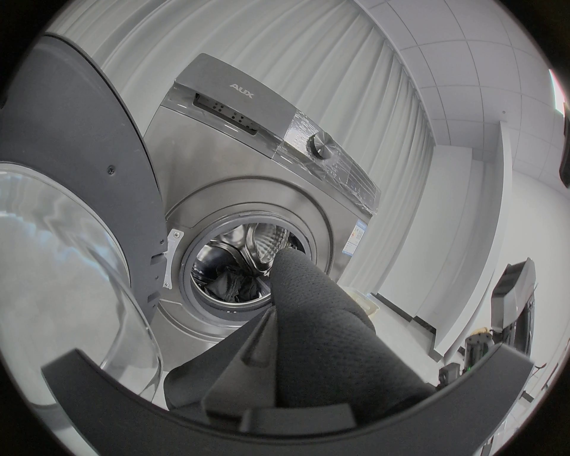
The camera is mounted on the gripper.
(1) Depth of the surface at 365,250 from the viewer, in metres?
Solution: 1.54 m
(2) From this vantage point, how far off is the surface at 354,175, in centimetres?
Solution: 37 cm
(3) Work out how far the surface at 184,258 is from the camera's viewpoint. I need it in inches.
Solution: 10 in
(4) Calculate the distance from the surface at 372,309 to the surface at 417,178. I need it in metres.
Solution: 2.03 m
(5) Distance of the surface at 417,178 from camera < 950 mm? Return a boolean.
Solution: false
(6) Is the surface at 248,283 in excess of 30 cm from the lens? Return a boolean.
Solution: true
